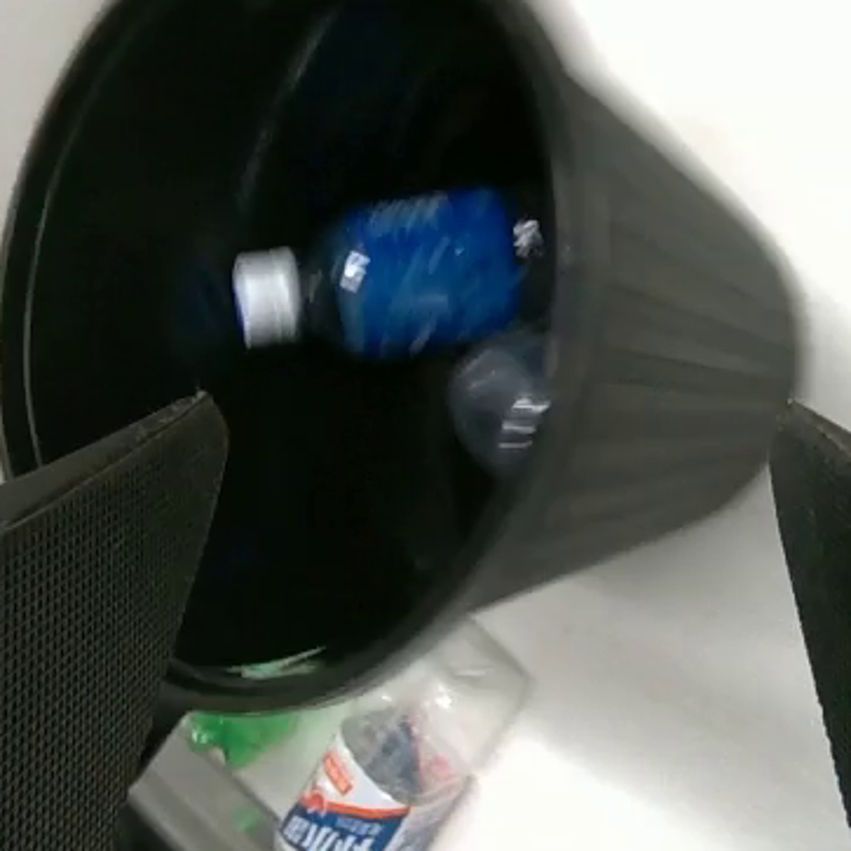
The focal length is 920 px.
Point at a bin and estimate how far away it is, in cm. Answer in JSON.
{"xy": [322, 55], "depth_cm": 35.3}
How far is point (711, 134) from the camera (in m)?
0.477
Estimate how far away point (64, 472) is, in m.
0.110
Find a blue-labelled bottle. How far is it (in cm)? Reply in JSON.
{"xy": [425, 273], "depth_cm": 37.8}
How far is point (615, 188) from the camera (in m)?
0.234
